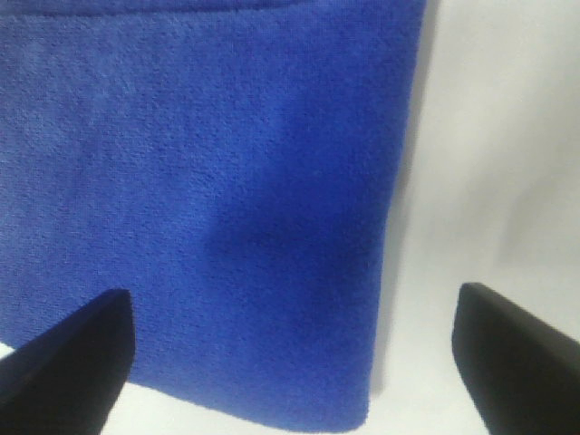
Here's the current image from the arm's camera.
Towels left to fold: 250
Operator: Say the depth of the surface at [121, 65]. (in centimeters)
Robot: 13.8
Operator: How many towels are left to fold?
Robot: There are 250 towels left to fold.
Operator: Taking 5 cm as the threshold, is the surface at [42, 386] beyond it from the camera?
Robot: yes
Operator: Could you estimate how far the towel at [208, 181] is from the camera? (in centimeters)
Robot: 14.1
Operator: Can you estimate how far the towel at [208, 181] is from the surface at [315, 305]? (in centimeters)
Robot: 5.1
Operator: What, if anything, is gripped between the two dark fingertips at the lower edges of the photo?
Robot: Nothing
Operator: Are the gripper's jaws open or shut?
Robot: The gripper's jaws are open.
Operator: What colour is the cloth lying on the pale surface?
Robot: Blue
